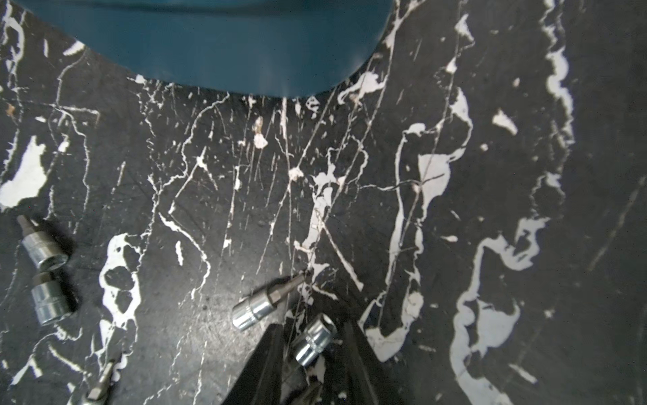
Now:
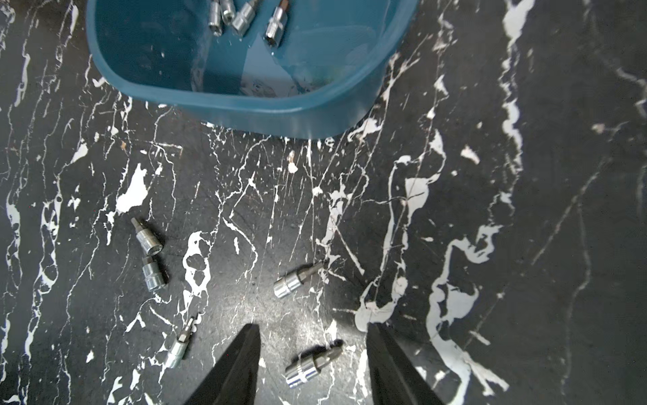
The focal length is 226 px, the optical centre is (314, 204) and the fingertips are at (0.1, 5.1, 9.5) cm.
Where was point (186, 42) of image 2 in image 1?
out of view
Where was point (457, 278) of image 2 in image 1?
[491, 292]
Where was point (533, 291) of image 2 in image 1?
[592, 306]
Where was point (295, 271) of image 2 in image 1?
[264, 289]
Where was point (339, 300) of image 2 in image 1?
[328, 328]
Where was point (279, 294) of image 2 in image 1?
[241, 323]
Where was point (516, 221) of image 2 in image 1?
[568, 211]
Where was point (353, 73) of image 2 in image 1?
out of view
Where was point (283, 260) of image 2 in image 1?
[247, 272]
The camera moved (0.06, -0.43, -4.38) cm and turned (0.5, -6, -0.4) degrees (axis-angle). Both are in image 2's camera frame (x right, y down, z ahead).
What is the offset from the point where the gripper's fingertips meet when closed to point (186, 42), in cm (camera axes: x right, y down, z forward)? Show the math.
Match in image 1: out of view, so can't triangulate
Estimated depth ~ 16.7 cm
Right of the camera ~ -9.4 cm
Down from the camera ~ -11.2 cm
From the fingertips = (right, down, depth) - fingertips = (-9.4, -11.2, 16.7) - (0.1, 5.1, 9.5) = (-9.5, -16.3, 7.2) cm
Would the fingertips close on that exact spot? no
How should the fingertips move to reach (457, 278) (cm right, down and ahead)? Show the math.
Match in image 1: (491, 292)
Lens distortion: small
Without the rotation = (491, 292) rotated by (-0.5, 6, 0.4) degrees = (533, 304)
Shift in x = 533 - 457 = 76 px
Pixels from centre = 533 - 314 = 219 px
Depth = (focal length * move right - pixels from centre * move ahead) / shift = (226 * 0.06 - 219 * (-4.38)) / 76 = (13.56 - (-959.22)) / 76 = 972.78 / 76 = 12.8 cm
Right of the camera ~ 8.2 cm
Down from the camera ~ 3.9 cm
From the fingertips = (right, down, depth) - fingertips = (8.2, 3.9, 12.8) - (0.1, 5.1, 9.5) = (8.1, -1.2, 3.3) cm
Would the fingertips close on that exact spot? no
